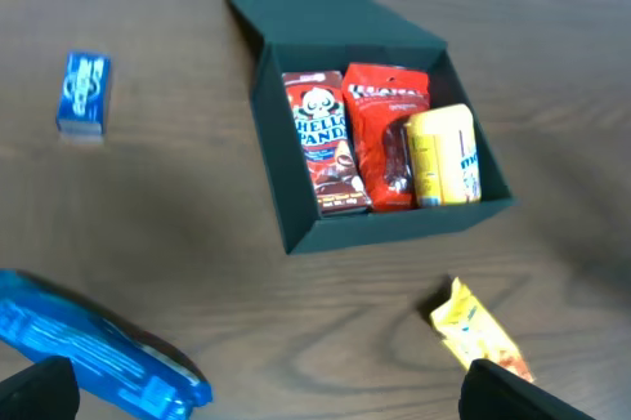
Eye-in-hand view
Taking rightward in the camera view as positive, is the sideways position of the yellow packet at (475,339) minus that of the gripper positive or negative? Positive
Should an alarm that triggers when the blue packet at (126,372) is right of the gripper in the camera view stay silent? Yes
If you extend the line from the blue packet at (126,372) through the yellow packet at (475,339) beyond the yellow packet at (475,339), does it keep heading left or right horizontally? Right
